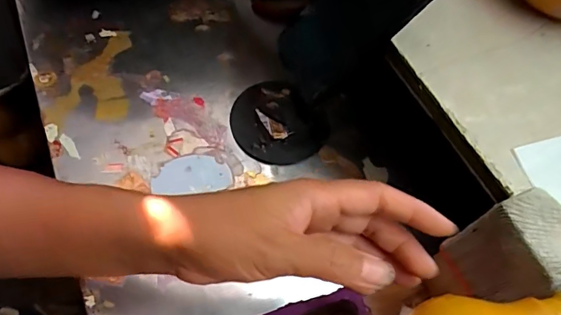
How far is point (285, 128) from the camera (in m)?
0.43
